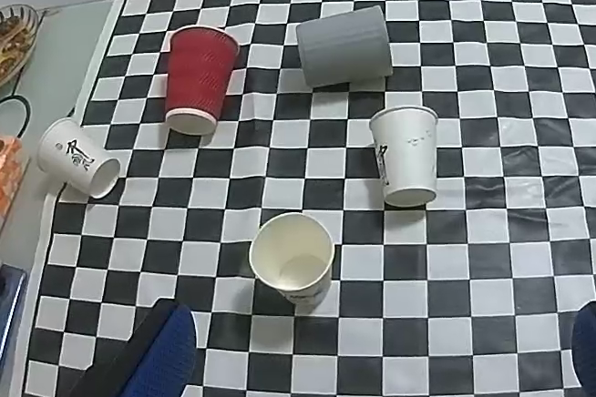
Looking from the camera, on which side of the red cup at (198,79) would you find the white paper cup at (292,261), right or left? Right.
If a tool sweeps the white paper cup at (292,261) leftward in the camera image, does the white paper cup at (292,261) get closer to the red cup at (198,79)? Yes.
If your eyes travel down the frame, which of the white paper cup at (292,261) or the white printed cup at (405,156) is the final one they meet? The white paper cup.
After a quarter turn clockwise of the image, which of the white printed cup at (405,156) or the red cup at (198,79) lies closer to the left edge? The white printed cup.
